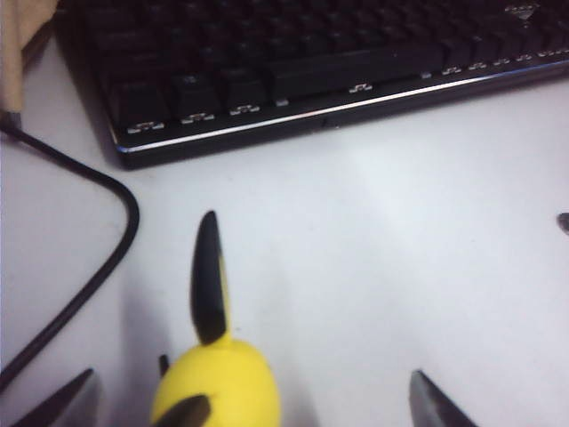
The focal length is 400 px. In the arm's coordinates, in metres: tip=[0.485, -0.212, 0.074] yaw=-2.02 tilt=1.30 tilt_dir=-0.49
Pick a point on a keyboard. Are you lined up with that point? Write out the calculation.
Keyboard: at (196, 77)
Where the gripper would land if it went straight down: (252, 376)
Gap right in the picture ≈ -0.036 m
Gap up in the picture ≈ 0.129 m
Picture right, in the arm's axes = (cos(yaw), sin(yaw)) = (cos(-2.02), sin(-2.02)) = (-0.434, -0.901)
Picture up, in the arm's axes = (-sin(yaw), cos(yaw)) = (0.901, -0.434)
Move = gap right × picture right + gap up × picture up = -0.036 × (-0.434, -0.901) + 0.129 × (0.901, -0.434) = (0.132, -0.024) m
Target = tip + move = (0.485, -0.212) + (0.132, -0.024) = (0.617, -0.236) m
Length of the move = √(0.132² + (-0.024)²) = 0.134 m
Lined up (within 0.02 m)? 0.134 ≥ 0.02, so no
